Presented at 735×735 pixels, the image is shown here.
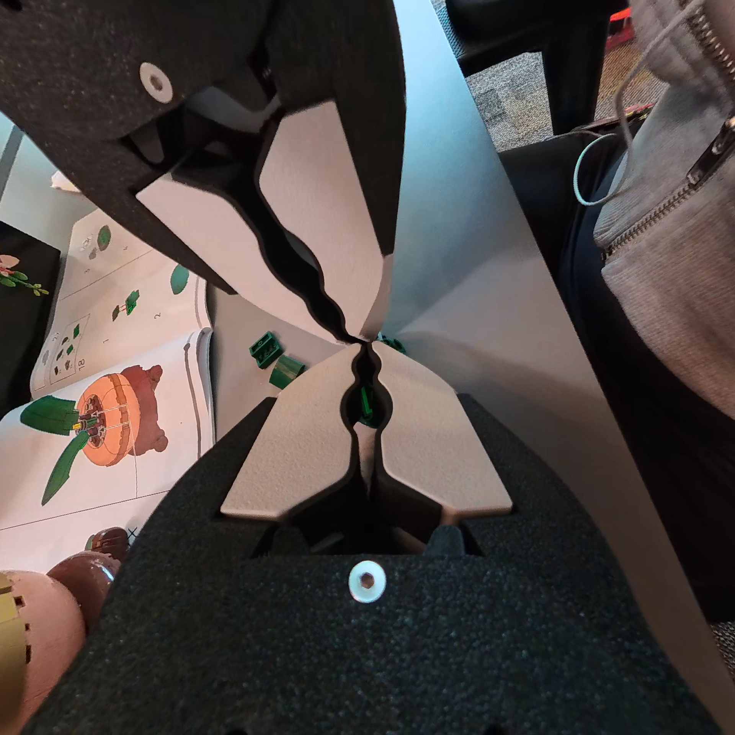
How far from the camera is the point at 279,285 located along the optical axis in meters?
0.109

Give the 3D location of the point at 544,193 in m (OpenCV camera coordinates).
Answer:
(0.152, -0.149, 0.264)

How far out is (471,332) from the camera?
5.44 inches

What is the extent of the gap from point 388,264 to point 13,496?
289 millimetres

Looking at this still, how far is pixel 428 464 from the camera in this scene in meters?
0.074

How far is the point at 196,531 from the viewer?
6.1cm

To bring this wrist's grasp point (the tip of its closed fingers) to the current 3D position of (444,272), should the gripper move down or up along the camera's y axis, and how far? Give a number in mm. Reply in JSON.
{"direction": "up", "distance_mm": 38}

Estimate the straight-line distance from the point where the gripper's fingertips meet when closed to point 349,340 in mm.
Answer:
12

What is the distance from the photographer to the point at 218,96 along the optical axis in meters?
0.079

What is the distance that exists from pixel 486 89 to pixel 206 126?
1.395m

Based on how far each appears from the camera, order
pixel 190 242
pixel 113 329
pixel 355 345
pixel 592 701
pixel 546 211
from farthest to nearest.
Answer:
pixel 546 211, pixel 113 329, pixel 355 345, pixel 190 242, pixel 592 701

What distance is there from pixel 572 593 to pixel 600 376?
21.7cm

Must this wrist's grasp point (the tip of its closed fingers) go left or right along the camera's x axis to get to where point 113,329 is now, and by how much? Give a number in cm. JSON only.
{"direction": "left", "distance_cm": 18.8}

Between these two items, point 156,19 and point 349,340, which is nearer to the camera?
point 156,19

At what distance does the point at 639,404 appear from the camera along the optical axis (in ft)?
0.659

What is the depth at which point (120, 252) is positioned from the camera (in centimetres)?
26.5

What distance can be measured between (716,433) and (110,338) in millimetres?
394

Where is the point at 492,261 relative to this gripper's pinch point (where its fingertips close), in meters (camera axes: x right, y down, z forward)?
(0.058, -0.041, 0.000)

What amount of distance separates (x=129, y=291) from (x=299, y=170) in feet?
0.775

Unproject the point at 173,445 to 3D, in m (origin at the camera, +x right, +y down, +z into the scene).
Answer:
(-0.112, 0.045, 0.178)

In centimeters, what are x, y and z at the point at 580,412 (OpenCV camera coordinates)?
(7.9, 1.7, 11.5)

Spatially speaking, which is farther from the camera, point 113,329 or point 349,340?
point 113,329

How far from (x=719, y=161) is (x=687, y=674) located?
7.00 inches

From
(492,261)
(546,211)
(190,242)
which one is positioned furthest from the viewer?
(546,211)

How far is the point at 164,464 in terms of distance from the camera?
178mm

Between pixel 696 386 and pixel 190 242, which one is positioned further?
pixel 696 386

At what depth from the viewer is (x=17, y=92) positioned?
0.065 m
